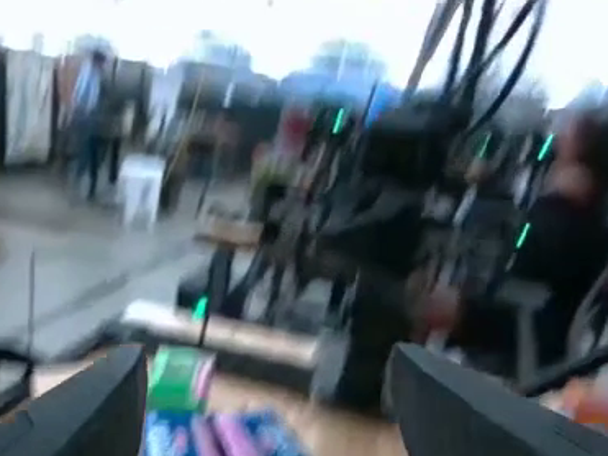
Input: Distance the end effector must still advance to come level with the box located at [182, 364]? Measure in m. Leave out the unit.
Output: 0.230
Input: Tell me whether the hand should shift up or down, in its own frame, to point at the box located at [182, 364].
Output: down
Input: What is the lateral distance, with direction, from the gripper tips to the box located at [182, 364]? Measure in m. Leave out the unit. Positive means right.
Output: -0.042
